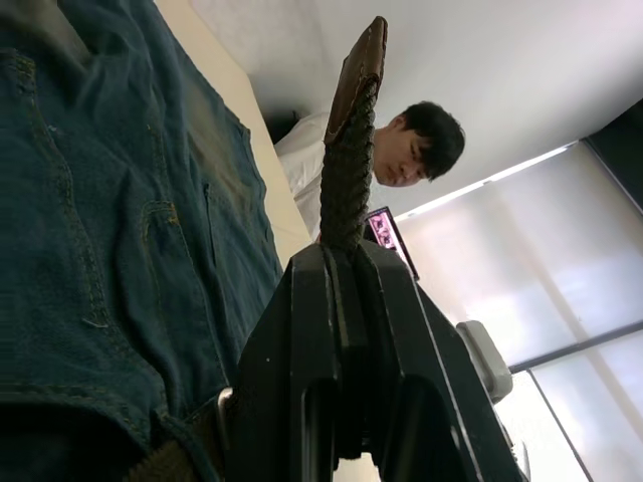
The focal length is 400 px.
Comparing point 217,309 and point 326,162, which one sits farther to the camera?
point 217,309

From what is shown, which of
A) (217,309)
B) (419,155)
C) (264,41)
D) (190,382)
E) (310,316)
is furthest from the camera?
(419,155)

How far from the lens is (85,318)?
175mm

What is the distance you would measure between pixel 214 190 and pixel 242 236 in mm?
55

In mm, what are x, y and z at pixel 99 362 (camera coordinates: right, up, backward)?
(-93, -50, -166)

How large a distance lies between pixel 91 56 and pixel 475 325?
0.930 ft

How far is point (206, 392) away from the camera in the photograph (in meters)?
0.224

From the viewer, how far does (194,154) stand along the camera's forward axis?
0.374 metres

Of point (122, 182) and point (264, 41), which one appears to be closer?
point (122, 182)

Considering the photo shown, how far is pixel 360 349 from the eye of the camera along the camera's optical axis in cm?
6.4

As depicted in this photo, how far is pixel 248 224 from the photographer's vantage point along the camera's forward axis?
441mm

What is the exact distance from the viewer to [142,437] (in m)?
0.146

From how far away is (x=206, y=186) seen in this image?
1.196 feet

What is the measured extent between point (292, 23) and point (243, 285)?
676 mm

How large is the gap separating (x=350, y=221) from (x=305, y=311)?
0.032 meters

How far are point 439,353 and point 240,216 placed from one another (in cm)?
38.5

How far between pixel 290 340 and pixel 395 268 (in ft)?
0.082

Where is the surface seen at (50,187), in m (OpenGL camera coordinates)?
(-0.127, 0.026, -0.187)

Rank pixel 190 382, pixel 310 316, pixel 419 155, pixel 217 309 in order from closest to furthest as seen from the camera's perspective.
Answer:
pixel 310 316, pixel 190 382, pixel 217 309, pixel 419 155

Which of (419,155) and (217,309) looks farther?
(419,155)

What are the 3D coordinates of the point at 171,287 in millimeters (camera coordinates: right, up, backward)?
(-89, -27, -238)

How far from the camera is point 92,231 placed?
203 mm

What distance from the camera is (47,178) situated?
18.7 centimetres
